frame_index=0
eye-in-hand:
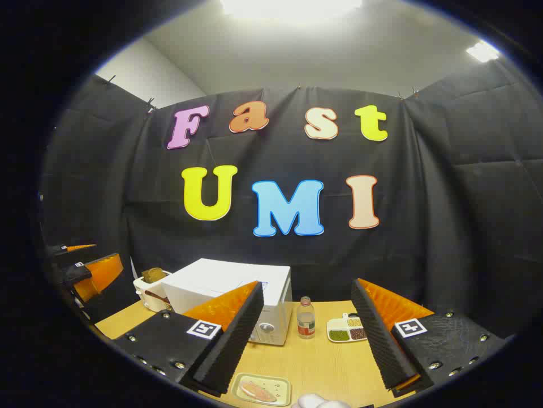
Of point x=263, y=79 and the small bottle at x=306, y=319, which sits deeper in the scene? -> point x=263, y=79
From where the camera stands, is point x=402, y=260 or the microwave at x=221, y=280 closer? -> microwave at x=221, y=280
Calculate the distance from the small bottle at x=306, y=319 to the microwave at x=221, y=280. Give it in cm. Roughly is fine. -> 29
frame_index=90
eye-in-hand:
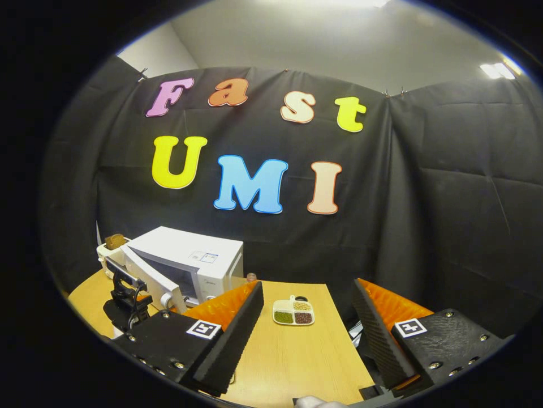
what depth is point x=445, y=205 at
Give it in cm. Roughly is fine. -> 43
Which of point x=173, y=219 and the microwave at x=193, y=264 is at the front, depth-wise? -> microwave at x=193, y=264
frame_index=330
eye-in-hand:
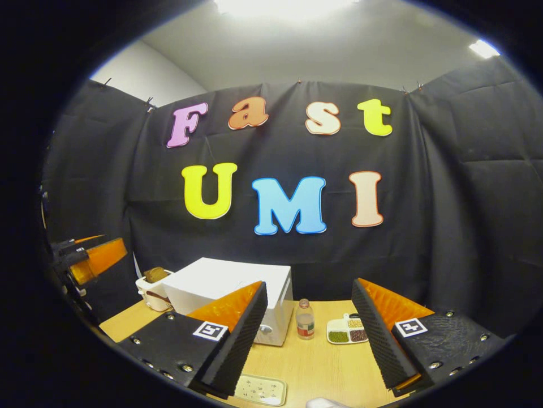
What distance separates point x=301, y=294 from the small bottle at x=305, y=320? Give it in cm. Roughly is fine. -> 41
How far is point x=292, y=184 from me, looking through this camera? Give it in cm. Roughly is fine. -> 84
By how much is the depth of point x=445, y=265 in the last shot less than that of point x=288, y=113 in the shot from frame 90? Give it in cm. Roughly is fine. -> 38
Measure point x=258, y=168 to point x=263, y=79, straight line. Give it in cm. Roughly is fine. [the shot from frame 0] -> 187
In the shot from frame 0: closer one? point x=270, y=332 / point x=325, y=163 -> point x=270, y=332
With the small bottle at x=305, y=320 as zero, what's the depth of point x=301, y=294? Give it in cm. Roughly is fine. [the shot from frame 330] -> 39
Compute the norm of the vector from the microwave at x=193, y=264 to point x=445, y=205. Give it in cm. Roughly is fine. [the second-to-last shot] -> 88
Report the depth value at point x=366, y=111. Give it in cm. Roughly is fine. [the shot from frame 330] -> 77
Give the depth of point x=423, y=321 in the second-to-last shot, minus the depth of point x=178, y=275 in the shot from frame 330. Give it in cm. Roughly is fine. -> -48
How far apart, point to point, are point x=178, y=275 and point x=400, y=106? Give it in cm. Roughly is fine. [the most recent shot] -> 142
